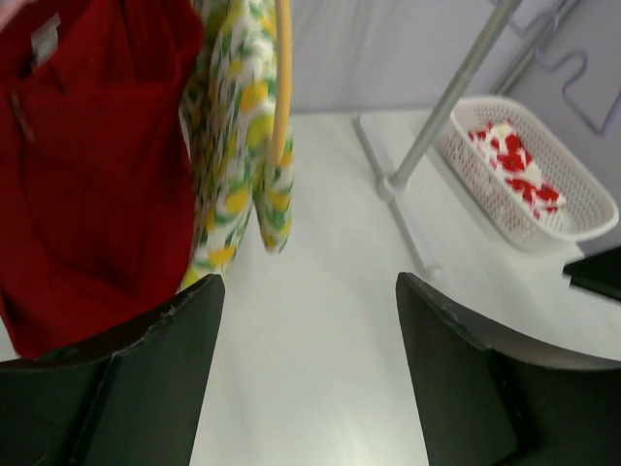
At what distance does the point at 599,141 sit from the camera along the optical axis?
2.423 ft

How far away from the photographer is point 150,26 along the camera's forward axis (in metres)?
0.369

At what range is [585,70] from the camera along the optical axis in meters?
0.735

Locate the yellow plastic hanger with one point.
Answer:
[283,78]

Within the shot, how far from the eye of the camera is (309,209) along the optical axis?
0.625m

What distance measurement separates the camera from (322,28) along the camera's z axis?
618mm

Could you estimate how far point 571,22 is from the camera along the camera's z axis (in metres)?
0.744

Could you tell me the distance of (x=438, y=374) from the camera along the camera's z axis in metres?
0.100

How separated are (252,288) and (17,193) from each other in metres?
0.310

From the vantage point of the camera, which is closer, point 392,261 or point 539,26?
point 392,261

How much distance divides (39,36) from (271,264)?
364 millimetres

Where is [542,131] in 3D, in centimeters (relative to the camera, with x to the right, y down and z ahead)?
(50.6, -22.0, 78.9)

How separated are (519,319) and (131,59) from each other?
2.139 feet

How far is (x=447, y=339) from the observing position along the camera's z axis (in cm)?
9.2

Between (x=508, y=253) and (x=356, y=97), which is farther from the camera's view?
(x=356, y=97)

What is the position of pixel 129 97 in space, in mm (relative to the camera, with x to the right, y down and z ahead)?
(-108, -84, 230)

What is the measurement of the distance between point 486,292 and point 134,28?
1.996 ft

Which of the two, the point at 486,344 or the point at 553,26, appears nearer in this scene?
the point at 486,344
